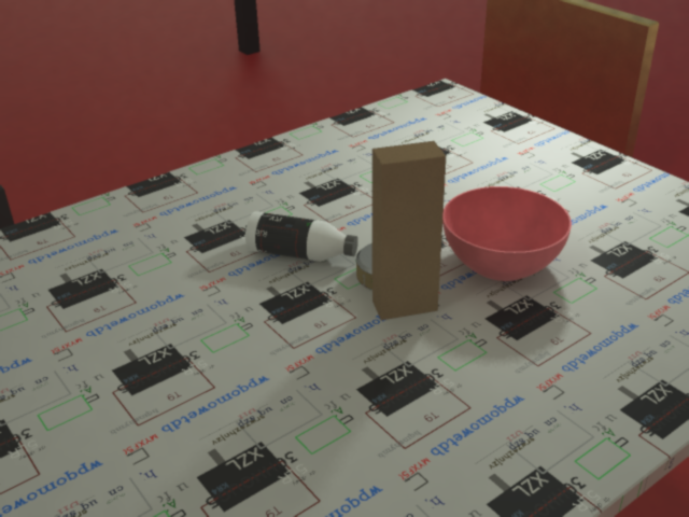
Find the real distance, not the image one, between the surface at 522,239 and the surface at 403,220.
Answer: 28.3 cm
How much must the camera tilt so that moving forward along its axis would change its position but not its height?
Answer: 34 deg
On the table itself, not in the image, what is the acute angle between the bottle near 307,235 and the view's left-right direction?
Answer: 17 deg
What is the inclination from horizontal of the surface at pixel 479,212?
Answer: 63 deg
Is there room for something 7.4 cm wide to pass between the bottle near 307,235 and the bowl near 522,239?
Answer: yes
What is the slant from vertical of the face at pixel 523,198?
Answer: 9 deg
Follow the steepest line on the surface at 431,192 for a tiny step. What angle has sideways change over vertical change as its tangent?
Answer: 0 deg
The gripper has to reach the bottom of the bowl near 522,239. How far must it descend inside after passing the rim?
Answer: 6.8 cm
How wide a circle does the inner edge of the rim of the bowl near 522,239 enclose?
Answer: 16.9 cm
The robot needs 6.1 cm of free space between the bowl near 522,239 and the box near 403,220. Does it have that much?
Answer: no
